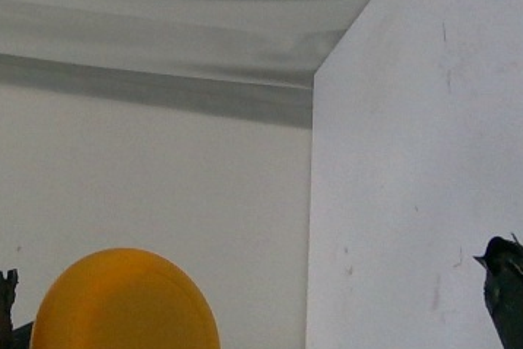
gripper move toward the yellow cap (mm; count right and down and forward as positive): -17, 8, -7
